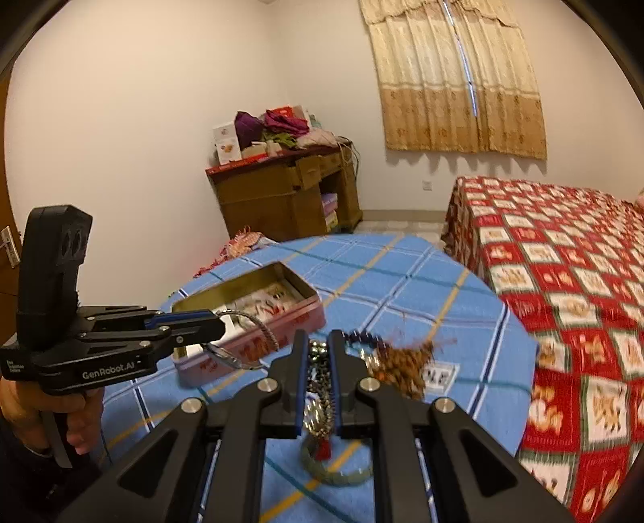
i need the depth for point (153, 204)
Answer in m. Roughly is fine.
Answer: 1.06 meters.
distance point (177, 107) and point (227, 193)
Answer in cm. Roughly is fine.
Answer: 67 centimeters.
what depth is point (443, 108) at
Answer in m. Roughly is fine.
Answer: 1.45 meters.
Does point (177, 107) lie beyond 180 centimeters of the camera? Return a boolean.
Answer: False
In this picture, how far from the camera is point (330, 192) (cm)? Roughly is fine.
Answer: 196 centimeters.
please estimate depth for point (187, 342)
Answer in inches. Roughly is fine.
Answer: 6 inches.
